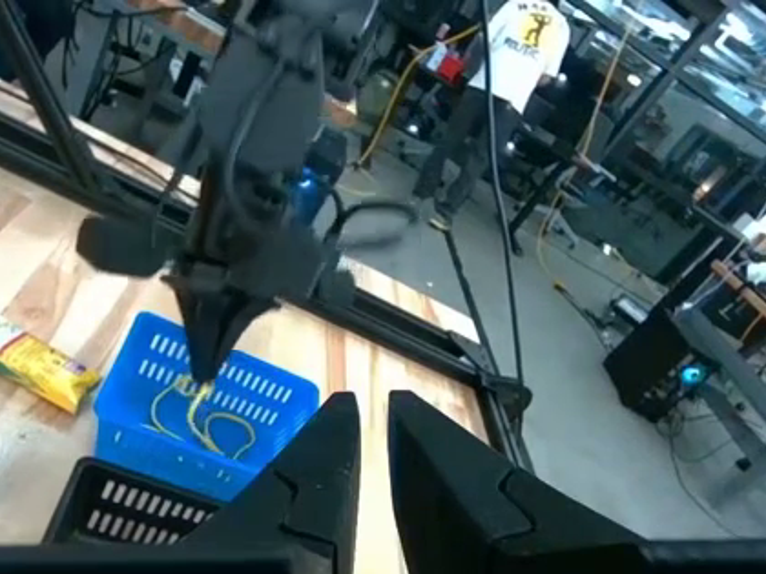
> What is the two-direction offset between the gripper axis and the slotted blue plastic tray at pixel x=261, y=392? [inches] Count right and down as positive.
-2.6, 6.5
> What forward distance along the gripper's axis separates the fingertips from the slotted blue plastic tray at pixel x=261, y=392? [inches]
13.1
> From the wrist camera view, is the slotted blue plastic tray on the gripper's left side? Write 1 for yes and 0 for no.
1
